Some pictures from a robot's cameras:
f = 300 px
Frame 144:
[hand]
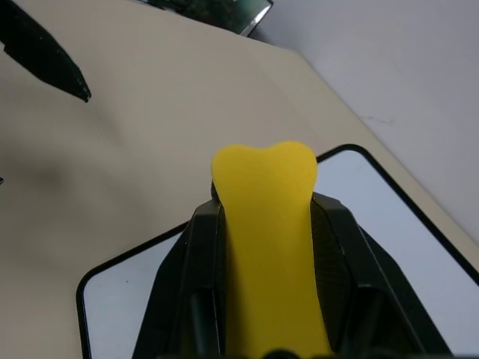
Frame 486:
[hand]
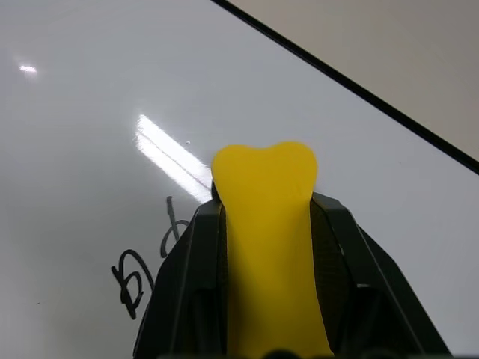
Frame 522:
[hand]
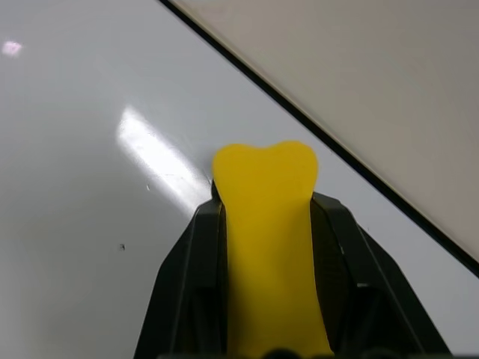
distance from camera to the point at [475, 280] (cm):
11.0
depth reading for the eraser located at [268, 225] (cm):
8.8
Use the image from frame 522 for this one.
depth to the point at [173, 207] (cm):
11.4
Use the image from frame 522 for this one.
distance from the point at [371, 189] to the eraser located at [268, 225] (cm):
5.2
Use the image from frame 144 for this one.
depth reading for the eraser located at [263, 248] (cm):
8.6
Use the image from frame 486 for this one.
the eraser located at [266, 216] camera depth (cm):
9.2
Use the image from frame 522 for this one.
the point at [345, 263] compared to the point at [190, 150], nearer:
point at [345, 263]
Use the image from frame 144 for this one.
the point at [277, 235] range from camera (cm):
8.8
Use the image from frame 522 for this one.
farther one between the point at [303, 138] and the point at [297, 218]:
point at [303, 138]
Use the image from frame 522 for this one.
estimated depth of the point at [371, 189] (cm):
11.5
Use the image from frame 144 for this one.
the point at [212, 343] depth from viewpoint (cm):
6.4
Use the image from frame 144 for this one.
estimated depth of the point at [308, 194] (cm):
9.3
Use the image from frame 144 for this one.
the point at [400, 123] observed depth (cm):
57.5
